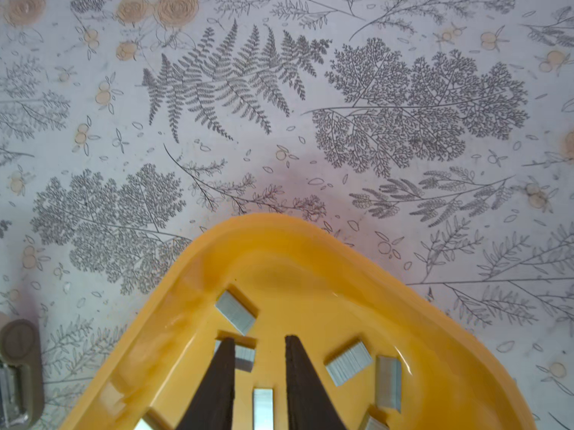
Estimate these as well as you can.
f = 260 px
- Left or right of the gripper: the grey staple strip at (232, 310)? Tell me briefly.
- Confirmed: left.
- How far would my fingertips travel in a straight line to get to the yellow tray at (321, 294)? Answer in a sentence.
- Distance is 0.082 m.
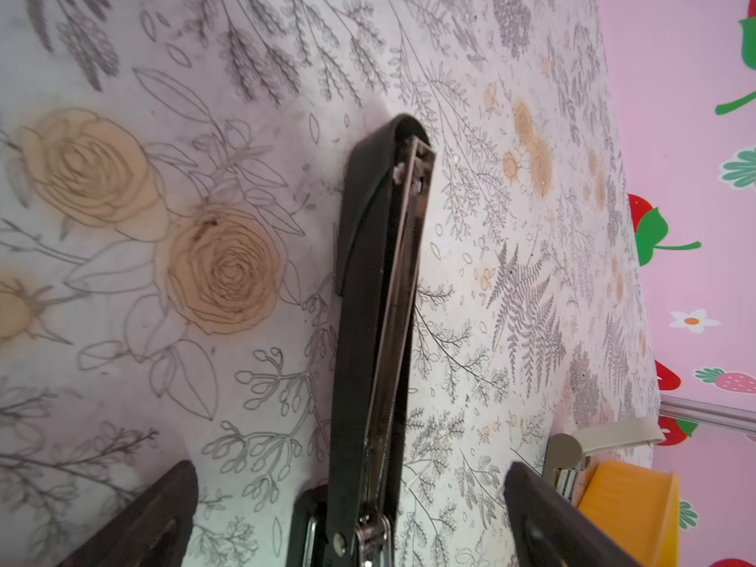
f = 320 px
- Left or right of the gripper: the yellow plastic tray at (631, 499)? Tell me briefly.
- Confirmed: right.
